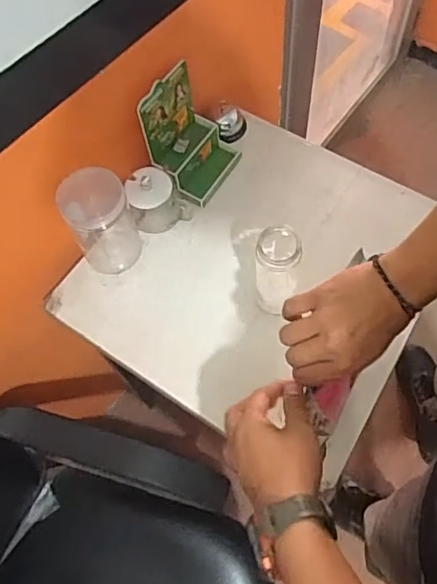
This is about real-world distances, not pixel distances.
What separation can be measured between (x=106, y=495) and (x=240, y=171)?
0.612 m

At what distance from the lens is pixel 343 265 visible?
2.791 ft

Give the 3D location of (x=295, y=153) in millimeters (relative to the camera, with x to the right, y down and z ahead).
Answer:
(137, -248, 921)

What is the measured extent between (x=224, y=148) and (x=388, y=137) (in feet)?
3.362

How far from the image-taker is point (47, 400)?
1178mm

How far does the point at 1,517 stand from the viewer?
989mm

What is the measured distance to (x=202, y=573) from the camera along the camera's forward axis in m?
0.963

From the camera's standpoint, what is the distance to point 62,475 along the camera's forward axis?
1026mm

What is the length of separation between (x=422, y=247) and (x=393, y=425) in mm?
1053

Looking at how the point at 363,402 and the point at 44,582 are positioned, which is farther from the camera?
the point at 44,582

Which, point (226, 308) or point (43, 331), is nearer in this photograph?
point (226, 308)

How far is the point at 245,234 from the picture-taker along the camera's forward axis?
87.0cm

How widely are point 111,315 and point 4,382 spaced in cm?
31.8

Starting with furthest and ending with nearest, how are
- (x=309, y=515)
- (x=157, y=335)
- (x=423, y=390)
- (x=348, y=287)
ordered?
(x=423, y=390) → (x=157, y=335) → (x=348, y=287) → (x=309, y=515)

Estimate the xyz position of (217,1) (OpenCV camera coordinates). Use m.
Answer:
(-0.003, -0.456, 0.784)

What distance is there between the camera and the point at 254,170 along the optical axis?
910 mm

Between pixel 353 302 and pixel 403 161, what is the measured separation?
1.390m

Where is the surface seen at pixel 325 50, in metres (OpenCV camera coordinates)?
(0.399, -0.900, 1.865)

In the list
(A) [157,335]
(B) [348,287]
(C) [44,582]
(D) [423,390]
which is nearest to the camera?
(B) [348,287]

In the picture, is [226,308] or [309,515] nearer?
[309,515]

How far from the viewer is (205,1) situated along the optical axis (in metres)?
0.770

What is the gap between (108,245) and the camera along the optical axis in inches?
34.25

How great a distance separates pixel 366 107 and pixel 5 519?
1511 millimetres
